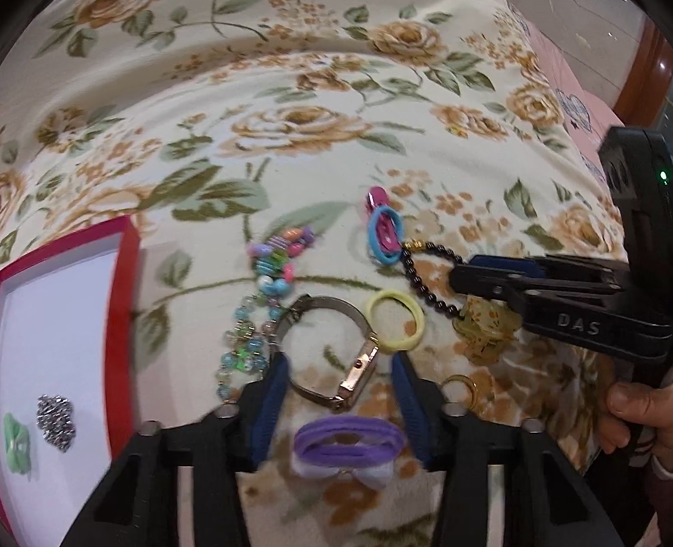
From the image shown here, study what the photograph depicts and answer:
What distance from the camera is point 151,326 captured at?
142mm

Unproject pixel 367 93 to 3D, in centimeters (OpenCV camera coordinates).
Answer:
(4.4, -26.8, 34.3)

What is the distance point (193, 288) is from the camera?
162mm

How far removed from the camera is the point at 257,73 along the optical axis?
33.9cm

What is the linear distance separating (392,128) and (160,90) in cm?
37.6

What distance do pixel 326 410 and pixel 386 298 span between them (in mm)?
76

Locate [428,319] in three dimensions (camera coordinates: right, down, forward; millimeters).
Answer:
(56, 28, 160)

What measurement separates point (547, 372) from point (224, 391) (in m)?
0.201

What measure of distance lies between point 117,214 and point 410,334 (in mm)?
273

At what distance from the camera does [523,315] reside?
10.2 cm

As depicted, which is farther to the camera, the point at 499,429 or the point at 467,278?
the point at 467,278

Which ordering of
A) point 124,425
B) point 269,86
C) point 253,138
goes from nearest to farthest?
point 124,425 → point 253,138 → point 269,86

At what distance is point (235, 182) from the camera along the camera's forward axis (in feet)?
0.719

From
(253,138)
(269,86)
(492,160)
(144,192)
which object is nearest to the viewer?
(144,192)

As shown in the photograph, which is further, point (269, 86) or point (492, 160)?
point (269, 86)

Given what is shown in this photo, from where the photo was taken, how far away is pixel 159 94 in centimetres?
30.1

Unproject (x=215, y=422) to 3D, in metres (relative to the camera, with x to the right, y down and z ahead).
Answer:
(-0.038, 0.045, 0.070)

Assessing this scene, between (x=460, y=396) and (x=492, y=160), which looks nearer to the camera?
(x=460, y=396)

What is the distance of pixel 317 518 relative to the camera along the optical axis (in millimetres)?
92

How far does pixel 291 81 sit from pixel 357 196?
0.275 meters

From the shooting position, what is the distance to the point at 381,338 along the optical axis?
148 mm

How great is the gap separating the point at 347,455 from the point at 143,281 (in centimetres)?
17.1

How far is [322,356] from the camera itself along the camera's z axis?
14.2 cm
